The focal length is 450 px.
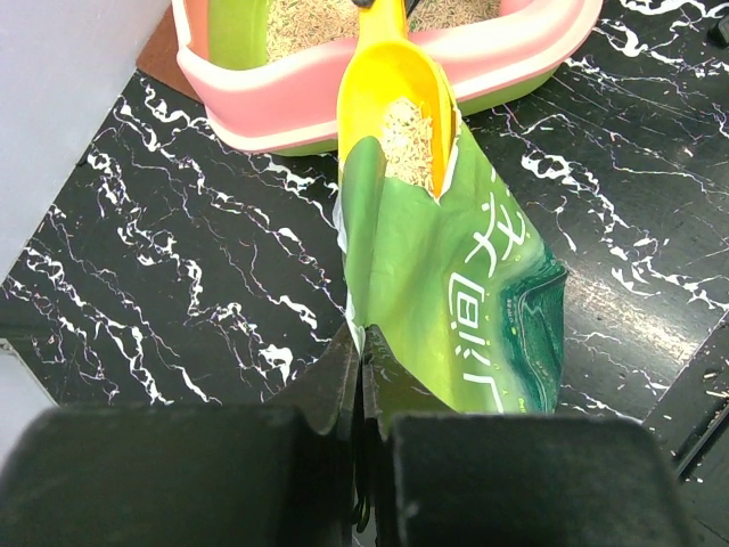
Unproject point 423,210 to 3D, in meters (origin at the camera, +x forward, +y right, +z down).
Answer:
(0.167, 0.021, -0.025)

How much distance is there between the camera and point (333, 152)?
47.3cm

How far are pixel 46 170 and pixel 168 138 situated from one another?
0.176 metres

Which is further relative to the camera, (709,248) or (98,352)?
(98,352)

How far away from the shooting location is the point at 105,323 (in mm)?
544

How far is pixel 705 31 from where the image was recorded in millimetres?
373

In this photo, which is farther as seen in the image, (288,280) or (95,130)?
(95,130)

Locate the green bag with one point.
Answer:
(467, 296)

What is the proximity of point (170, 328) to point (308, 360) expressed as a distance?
18.0 cm

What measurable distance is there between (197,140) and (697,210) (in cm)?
52.0

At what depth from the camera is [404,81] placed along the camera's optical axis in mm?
224

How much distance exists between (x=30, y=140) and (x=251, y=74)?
382 mm

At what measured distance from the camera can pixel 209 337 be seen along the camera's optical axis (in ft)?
1.611

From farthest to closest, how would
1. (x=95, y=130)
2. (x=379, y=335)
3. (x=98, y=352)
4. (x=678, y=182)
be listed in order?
(x=95, y=130)
(x=98, y=352)
(x=678, y=182)
(x=379, y=335)

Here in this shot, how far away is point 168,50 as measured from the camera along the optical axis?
562 mm

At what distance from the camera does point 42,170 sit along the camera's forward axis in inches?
22.59

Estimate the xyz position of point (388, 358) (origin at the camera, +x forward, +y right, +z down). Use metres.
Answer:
(0.111, 0.006, 0.020)

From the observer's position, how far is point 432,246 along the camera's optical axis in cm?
17.5
